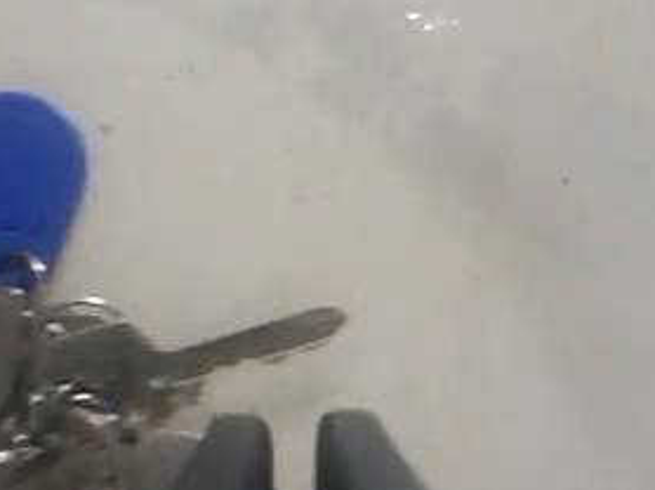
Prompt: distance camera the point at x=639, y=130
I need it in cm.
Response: Maybe 21.2 cm.

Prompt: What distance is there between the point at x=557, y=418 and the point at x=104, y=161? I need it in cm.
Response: That's roughly 9.2 cm.

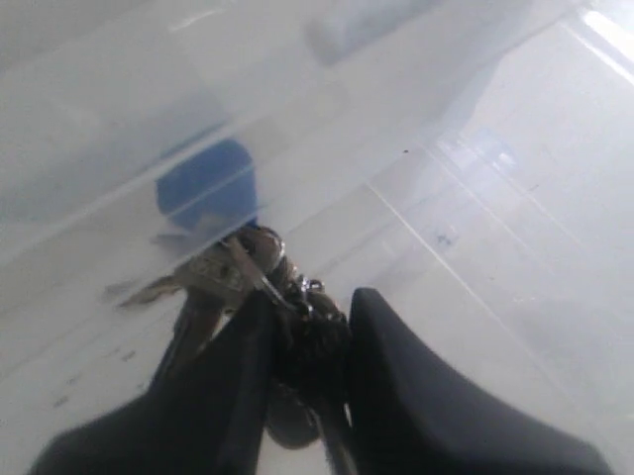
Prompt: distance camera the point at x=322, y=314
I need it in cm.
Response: Maybe 10.0 cm.

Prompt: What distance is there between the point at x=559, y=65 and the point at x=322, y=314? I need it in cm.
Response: That's roughly 26.0 cm.

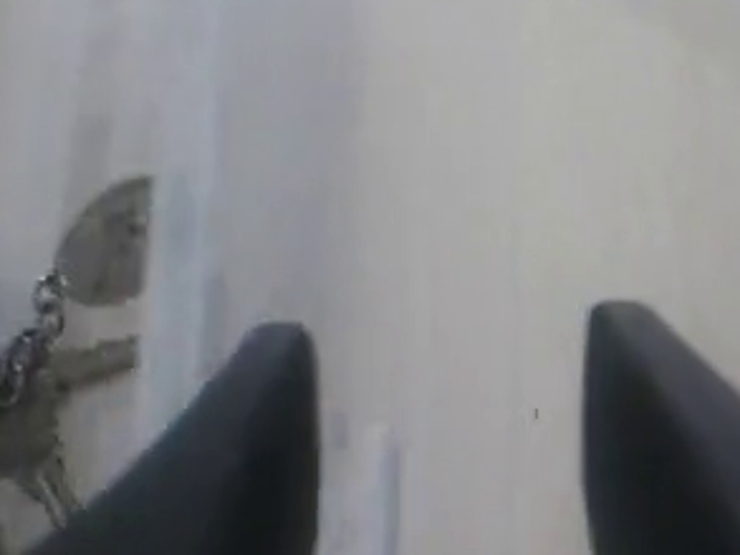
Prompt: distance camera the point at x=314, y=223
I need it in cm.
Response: Maybe 34.6 cm.

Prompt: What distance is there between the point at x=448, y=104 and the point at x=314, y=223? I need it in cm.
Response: That's roughly 5.4 cm.

